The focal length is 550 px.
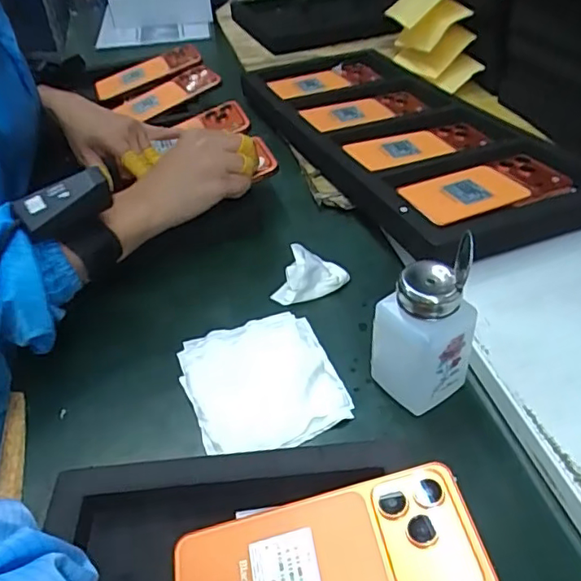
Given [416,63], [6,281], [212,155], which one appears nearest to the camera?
[6,281]

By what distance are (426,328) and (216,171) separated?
0.814 feet

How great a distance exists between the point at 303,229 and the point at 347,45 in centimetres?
53.7

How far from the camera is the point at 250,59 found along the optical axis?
944 mm

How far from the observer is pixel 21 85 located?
1.773ft

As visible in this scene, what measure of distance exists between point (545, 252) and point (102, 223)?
15.18 inches

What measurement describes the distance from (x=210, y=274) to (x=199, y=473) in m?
0.230

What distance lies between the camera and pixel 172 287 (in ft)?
1.708

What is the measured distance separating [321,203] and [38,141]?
303 millimetres

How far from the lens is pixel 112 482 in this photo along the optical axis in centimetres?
33.5

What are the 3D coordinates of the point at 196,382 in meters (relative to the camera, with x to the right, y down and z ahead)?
(-0.072, 0.070, 0.422)

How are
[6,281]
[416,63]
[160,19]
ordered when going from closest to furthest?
1. [6,281]
2. [416,63]
3. [160,19]

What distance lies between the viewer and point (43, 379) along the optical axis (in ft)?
1.450

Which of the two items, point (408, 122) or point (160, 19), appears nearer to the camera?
point (408, 122)

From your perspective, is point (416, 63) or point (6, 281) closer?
point (6, 281)

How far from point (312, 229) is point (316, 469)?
300 mm

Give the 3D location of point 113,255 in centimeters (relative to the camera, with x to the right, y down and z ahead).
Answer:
(-15.2, -3.0, 47.1)

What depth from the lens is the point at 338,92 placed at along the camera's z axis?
0.740m

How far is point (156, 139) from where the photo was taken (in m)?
0.619

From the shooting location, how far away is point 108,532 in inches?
12.91

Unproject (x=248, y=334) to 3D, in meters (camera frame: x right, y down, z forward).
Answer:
(-0.035, 0.036, 0.457)

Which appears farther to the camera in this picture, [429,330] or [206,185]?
[206,185]

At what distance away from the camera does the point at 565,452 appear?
1.123 feet
